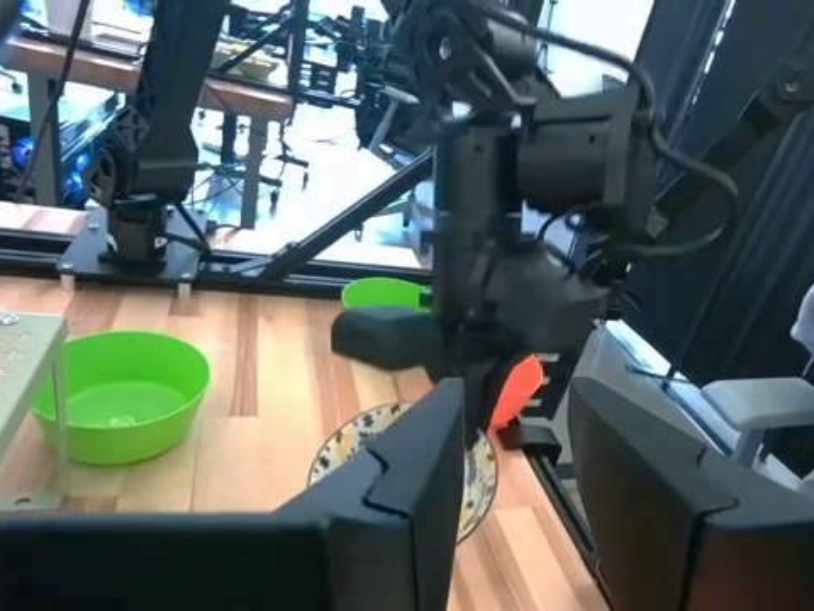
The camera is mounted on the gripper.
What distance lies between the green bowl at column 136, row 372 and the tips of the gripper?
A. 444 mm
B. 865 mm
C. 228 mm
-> A.
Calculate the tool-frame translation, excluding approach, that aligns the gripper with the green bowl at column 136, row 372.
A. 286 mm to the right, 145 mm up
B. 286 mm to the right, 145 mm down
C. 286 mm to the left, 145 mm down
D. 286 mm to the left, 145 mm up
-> C.
